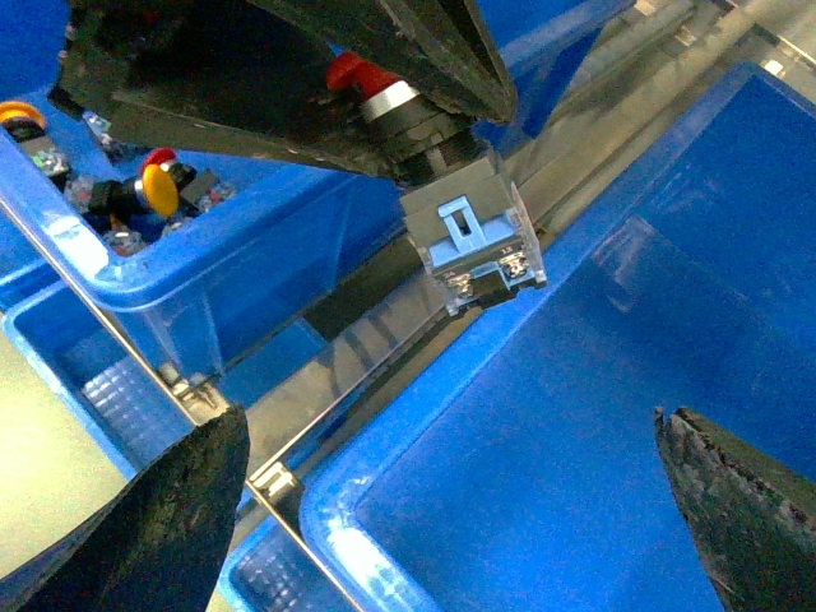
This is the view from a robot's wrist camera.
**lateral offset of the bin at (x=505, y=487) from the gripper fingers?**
6.1 cm right.

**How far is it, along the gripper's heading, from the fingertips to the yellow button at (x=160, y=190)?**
30.1 cm.

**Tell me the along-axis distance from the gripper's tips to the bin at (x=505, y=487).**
17.7 cm.

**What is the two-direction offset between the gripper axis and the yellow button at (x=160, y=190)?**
19.8 cm left / 4.2 cm down.

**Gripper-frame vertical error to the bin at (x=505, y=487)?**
22.3 cm down.

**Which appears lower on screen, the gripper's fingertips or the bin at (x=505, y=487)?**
The bin at (x=505, y=487).

